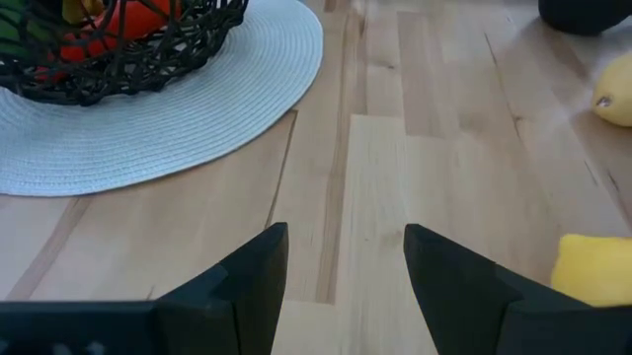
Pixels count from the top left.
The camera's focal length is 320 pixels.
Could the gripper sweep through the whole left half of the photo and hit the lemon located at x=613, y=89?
no
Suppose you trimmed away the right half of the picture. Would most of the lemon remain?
no
